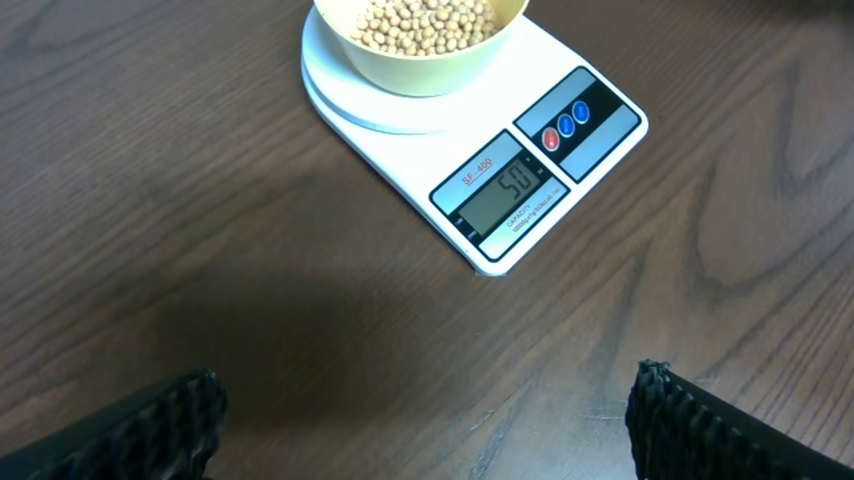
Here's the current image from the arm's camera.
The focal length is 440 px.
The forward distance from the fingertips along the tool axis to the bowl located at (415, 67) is 0.160 m.
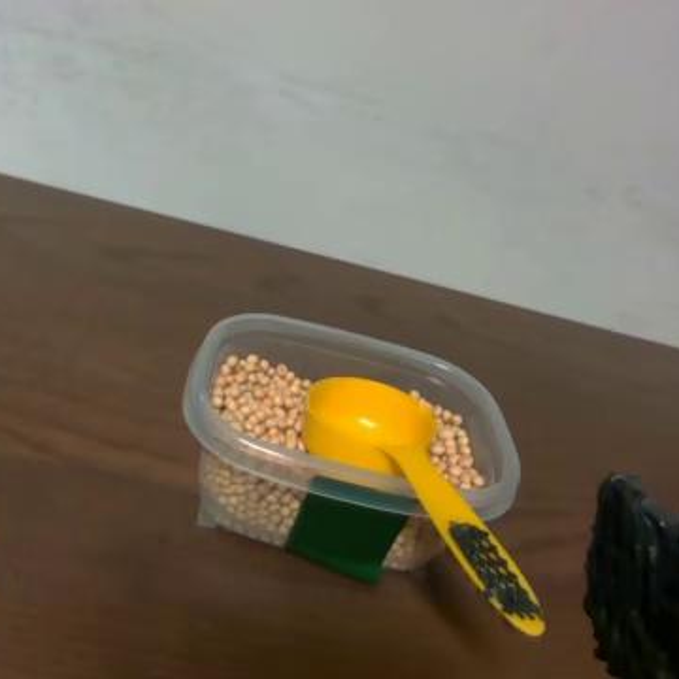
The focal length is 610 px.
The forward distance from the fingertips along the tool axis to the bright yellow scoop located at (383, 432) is 0.173 m.
